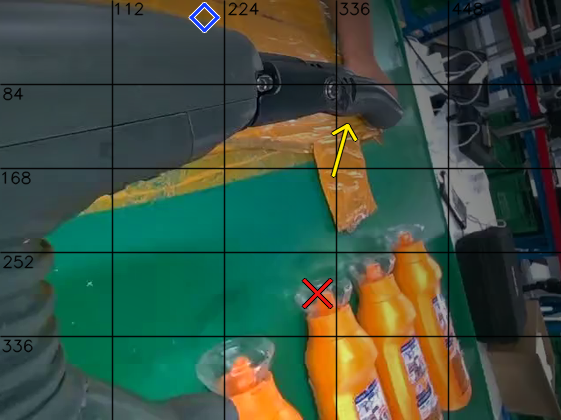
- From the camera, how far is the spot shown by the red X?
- around 45 centimeters
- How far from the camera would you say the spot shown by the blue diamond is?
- around 44 centimeters
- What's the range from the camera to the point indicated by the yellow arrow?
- around 60 centimeters
